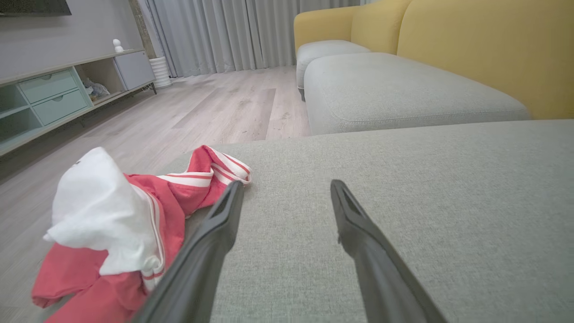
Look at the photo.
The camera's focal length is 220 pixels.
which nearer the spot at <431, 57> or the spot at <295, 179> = spot at <295, 179>
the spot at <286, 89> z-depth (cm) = 218.9
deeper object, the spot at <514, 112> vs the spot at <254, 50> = spot at <254, 50>
